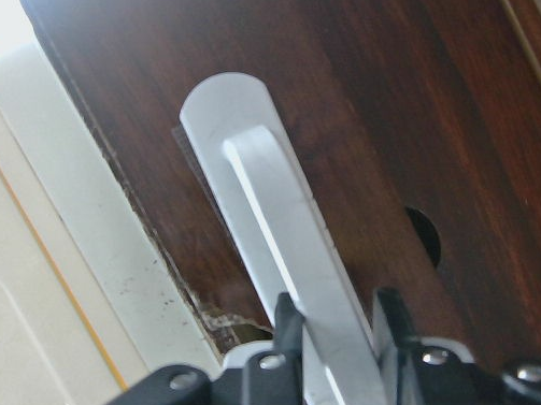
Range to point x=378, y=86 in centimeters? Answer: 21.9 cm
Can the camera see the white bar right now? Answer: yes
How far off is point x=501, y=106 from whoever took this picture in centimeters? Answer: 22.4 cm
